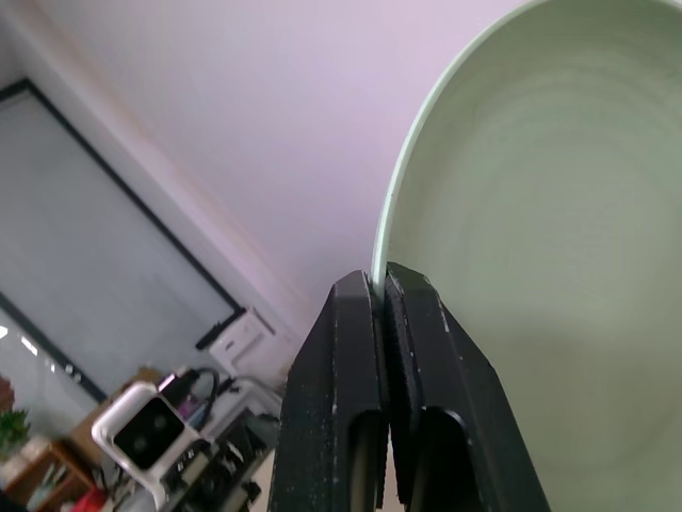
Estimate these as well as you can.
does the green plate at pixel x=532, y=245 sit further than 27 cm away from the lens
Return a boolean.
Answer: false
The spot at x=241, y=20 vs the spot at x=229, y=473, which is nearer the lens?
Answer: the spot at x=229, y=473
Between the spot at x=538, y=350 and the green plate at pixel x=532, y=245, how far is it?
Answer: 3.2 cm
Could you estimate how much farther the spot at x=358, y=95 is from the camera than the spot at x=538, y=350?
Answer: 66.8 cm
Calculate the distance from the spot at x=585, y=148 to the spot at x=241, y=20.
Answer: 86.2 cm
Need depth of the spot at x=623, y=329 from the camera.
Answer: 13.5 cm
What's the 3D distance the spot at x=358, y=95 to the spot at x=229, y=473?
Answer: 69.3 cm
Could you check which is nearer to the camera, the spot at x=497, y=414 or the spot at x=585, y=148?
Answer: the spot at x=497, y=414
